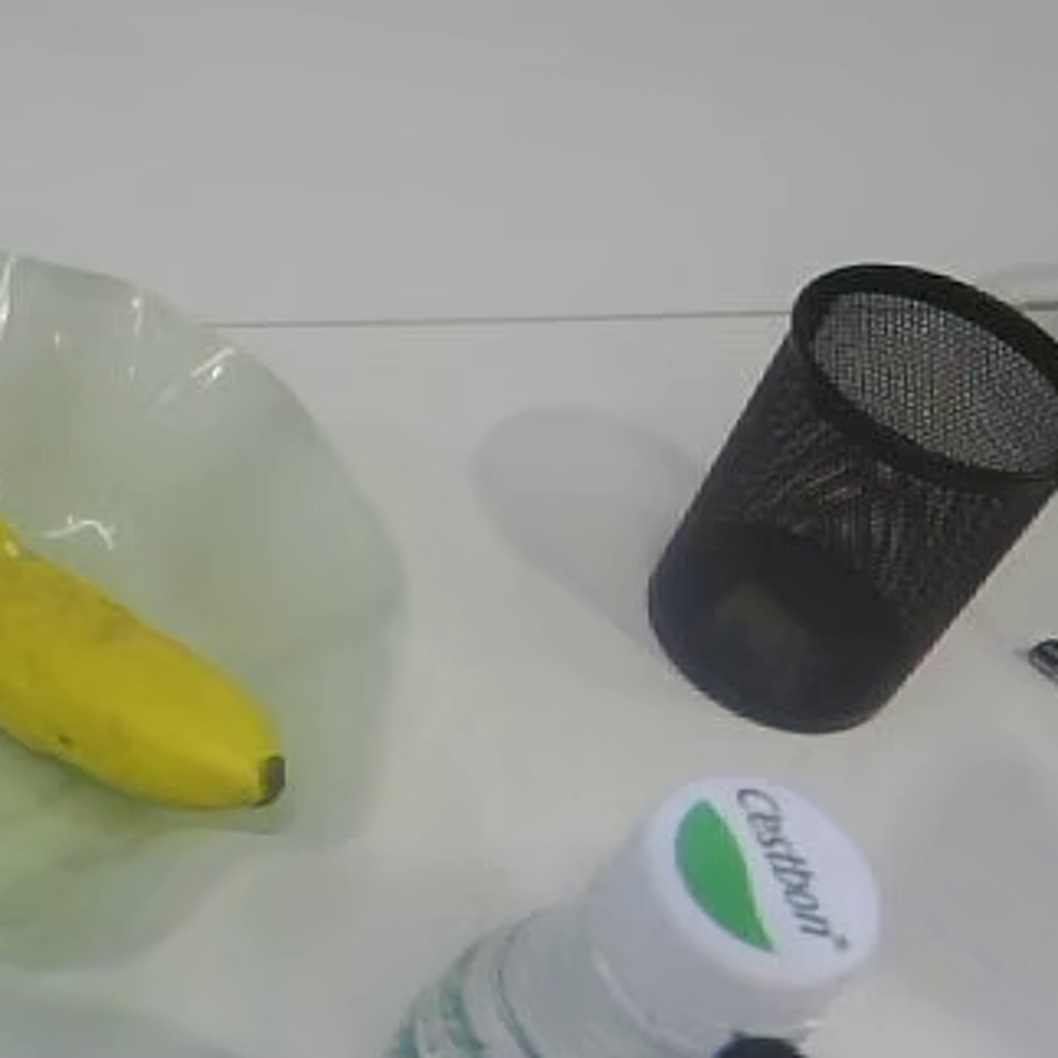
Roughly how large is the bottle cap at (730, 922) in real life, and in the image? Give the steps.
True size: about 3.4 cm
Endpoints: (644, 1009), (831, 822)
Apparent size = sqrt((831 - 644)^2 + (1009 - 822)^2) = 264 px
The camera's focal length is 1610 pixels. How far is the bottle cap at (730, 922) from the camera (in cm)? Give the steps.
Distance = focal length * true size / apparent size = 1610 * 3.4 / 264 = 20.7 cm
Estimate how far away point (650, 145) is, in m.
0.66
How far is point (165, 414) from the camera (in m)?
0.44
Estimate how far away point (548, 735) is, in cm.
44.9
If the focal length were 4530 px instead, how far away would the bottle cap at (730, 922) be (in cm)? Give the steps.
Distance = focal length * true size / apparent size = 4530 * 3.4 / 264 = 58.3 cm
